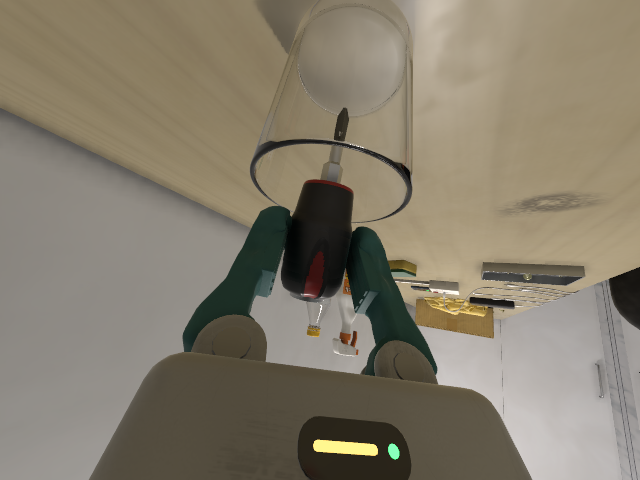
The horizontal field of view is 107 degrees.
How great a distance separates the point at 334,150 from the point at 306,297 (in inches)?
2.87

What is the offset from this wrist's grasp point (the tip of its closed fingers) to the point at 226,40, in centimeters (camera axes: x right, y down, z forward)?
(-5.7, -12.2, 2.5)

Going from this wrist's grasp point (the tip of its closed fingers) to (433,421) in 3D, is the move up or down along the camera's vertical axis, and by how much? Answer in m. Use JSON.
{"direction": "down", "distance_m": 0.037}

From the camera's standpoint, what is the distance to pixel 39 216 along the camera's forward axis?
0.918 ft

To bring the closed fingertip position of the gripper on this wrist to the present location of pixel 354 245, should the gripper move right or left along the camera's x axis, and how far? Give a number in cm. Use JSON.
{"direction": "right", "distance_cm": 1.7}

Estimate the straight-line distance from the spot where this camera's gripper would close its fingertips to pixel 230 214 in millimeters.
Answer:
402

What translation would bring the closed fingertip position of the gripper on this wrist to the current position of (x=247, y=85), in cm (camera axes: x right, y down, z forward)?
(-5.3, -11.3, 5.4)

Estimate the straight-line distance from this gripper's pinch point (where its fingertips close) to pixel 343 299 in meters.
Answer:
0.602

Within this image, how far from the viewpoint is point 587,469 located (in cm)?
153.1

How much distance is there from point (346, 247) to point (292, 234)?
2.6 cm

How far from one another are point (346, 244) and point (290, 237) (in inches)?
1.03

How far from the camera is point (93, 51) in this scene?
17.1 centimetres

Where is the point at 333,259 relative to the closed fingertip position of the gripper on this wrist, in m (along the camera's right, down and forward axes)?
(0.007, 0.011, -0.017)

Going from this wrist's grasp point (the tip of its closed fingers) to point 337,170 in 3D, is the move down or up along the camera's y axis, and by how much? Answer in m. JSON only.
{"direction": "up", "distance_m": 0.032}

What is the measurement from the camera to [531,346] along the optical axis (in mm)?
1840

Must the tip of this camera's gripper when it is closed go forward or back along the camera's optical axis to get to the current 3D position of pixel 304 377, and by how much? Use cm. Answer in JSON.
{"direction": "back", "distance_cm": 7.8}

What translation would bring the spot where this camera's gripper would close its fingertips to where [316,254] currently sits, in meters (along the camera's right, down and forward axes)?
(-0.001, 0.009, -0.018)

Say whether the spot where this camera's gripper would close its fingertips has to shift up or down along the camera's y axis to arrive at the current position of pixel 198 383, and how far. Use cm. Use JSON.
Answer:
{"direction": "down", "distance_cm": 2.6}

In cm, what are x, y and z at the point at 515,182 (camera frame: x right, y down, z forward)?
(19.2, -5.6, 23.3)

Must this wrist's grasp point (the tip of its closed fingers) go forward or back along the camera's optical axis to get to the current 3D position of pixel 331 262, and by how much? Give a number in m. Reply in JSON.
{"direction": "back", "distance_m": 0.017}
